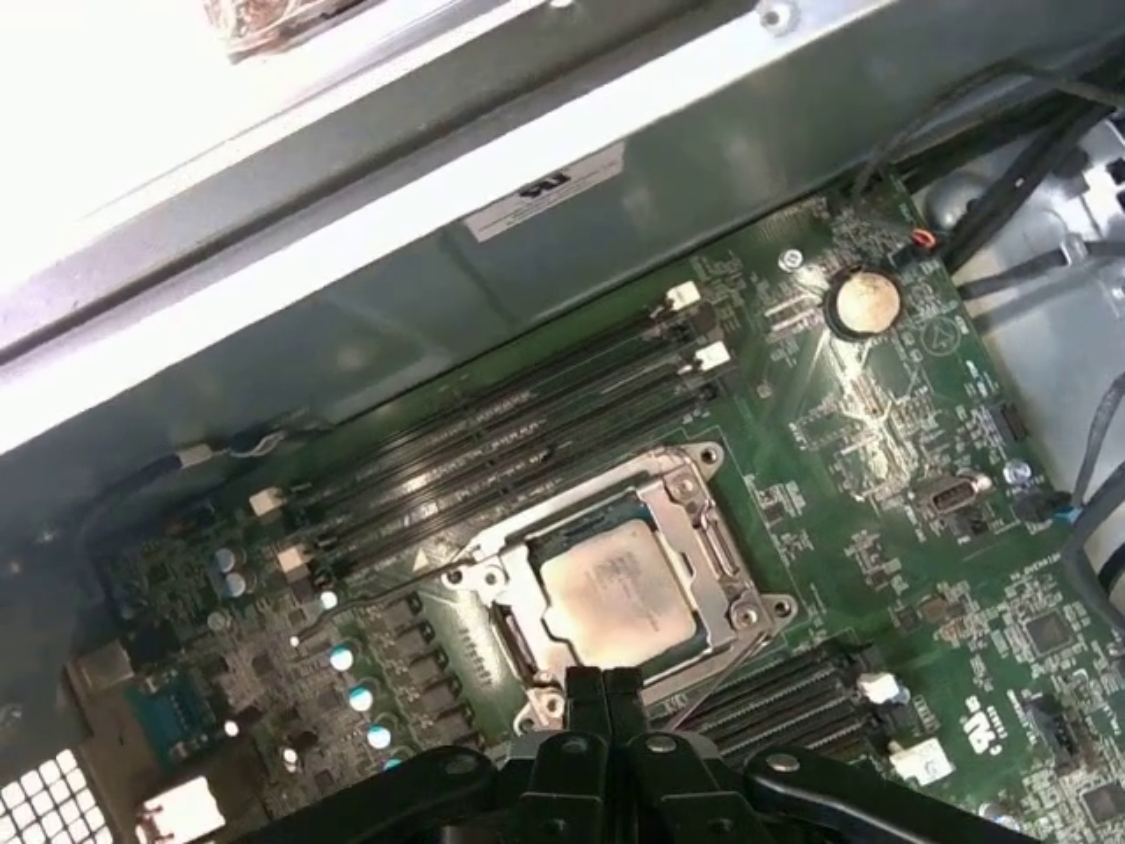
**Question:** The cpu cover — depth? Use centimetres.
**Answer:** The estimated depth of the cpu cover from the camera is 22.4 cm.

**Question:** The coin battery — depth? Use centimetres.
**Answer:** The estimated depth of the coin battery from the camera is 22.2 cm.

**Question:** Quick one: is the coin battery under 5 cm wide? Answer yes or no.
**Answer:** Yes

